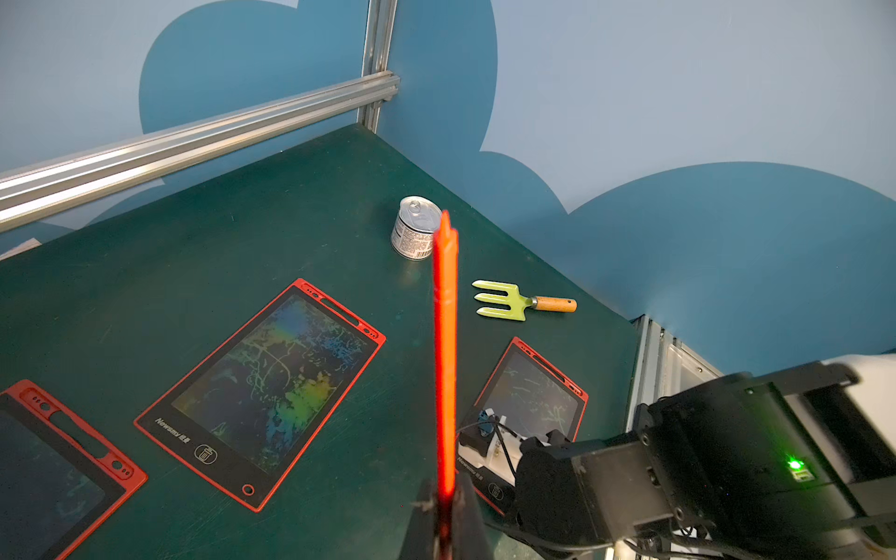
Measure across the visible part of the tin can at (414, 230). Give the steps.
True size ~ 9.3 cm
Edge pixels: (407, 257), (424, 198)
Size in the image = sqrt((424 - 407)**2 + (257 - 198)**2) = 61 px
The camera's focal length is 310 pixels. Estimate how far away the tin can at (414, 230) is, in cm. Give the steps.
Depth = focal length * true size / size in the image = 310 * 9.3 / 61 = 47.3 cm
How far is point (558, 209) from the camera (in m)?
0.606
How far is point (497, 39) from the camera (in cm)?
50.6
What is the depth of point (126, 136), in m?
0.361
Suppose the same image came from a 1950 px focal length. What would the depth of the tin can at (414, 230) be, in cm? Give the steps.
Depth = focal length * true size / size in the image = 1950 * 9.3 / 61 = 297.3 cm
